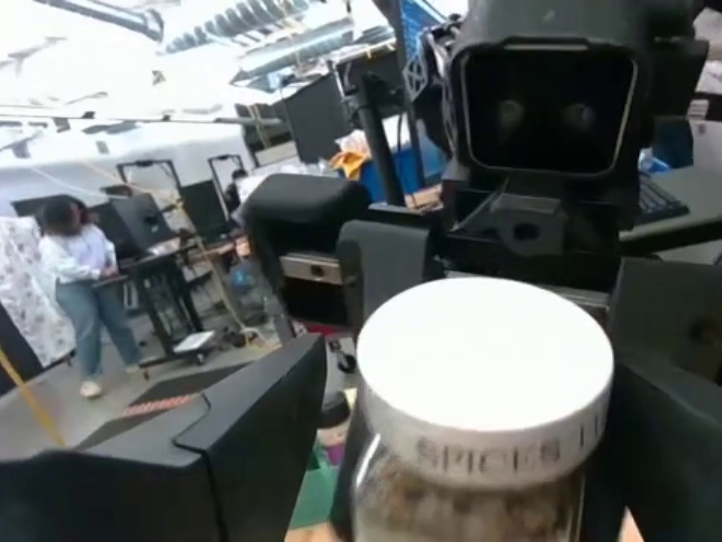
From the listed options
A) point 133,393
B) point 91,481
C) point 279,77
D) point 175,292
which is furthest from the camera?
point 279,77

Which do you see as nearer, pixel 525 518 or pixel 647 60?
pixel 525 518

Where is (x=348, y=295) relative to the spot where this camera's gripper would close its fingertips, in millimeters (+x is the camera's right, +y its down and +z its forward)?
(-24, -13, 41)

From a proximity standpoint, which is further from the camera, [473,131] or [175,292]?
[175,292]

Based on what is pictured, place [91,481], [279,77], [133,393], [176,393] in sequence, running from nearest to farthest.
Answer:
[91,481] → [176,393] → [133,393] → [279,77]

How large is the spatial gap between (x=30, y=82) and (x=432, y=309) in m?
5.786

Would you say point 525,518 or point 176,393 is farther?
point 176,393

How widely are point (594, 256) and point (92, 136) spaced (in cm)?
588.5

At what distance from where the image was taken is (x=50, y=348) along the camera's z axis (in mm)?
5445

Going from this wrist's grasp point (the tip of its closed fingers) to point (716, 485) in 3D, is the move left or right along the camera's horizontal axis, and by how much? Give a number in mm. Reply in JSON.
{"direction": "right", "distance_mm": 28}

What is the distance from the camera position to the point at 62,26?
4.504m

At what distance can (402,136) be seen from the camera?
1.267 meters

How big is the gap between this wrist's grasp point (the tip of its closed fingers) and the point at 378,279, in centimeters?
3.9

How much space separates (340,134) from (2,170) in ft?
13.984

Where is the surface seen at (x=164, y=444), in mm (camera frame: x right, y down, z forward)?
(-24, 22, 63)

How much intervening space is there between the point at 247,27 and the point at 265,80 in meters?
0.529

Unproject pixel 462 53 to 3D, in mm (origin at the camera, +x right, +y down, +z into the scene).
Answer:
(27, -58, 127)

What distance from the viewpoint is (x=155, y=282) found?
4.381 m

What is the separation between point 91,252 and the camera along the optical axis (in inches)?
160.64

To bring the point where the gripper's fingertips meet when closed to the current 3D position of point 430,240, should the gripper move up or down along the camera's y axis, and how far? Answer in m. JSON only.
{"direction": "up", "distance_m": 0.029}

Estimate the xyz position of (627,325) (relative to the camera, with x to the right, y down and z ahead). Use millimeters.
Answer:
(64, 13, 110)

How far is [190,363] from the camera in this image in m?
4.229

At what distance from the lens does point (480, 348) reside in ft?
0.262

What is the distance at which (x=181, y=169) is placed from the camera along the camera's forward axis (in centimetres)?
526.0

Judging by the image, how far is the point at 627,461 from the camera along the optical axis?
8.4 cm

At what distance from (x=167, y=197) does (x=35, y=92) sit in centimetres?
163.3

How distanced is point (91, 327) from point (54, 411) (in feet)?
2.293
